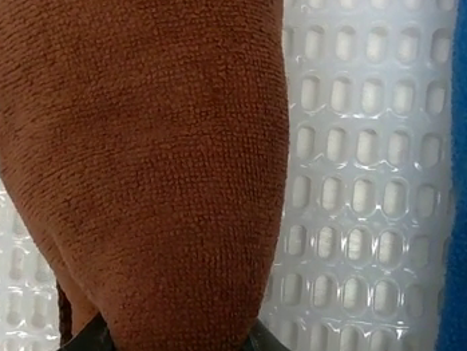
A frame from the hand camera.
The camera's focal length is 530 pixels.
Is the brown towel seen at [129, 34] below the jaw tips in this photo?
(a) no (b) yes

(a) no

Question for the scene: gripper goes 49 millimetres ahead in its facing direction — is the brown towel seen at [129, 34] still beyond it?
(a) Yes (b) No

(b) No

